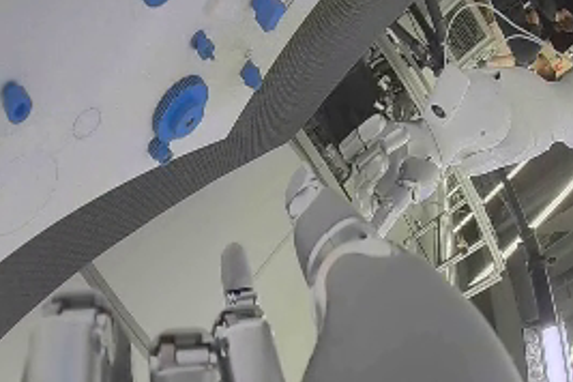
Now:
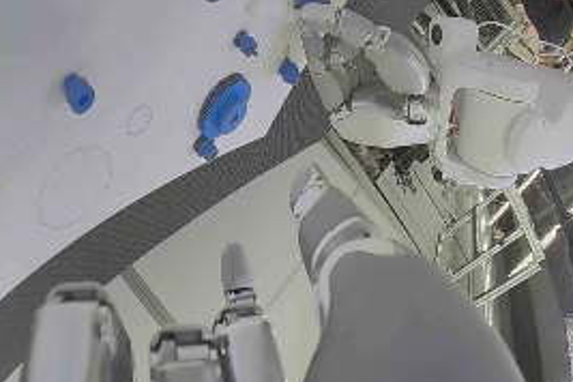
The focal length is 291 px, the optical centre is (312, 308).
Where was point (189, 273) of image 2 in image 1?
[149, 272]
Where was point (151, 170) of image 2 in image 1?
[101, 174]
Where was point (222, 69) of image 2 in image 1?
[176, 71]
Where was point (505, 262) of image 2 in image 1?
[467, 271]
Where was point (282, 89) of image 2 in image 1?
[243, 92]
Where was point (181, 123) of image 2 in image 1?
[132, 126]
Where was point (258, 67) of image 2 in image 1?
[216, 70]
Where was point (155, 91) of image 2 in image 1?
[103, 94]
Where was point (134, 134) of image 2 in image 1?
[81, 137]
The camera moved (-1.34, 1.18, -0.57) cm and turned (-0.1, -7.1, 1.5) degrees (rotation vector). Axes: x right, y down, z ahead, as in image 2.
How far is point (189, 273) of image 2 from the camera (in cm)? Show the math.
Same point in image 1: (149, 272)
Lens distortion: too large to triangulate
Estimated depth ≈ 108.2 cm
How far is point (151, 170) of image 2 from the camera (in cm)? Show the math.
Same point in image 1: (101, 174)
Lens distortion: too large to triangulate
Estimated depth ≈ 24.5 cm
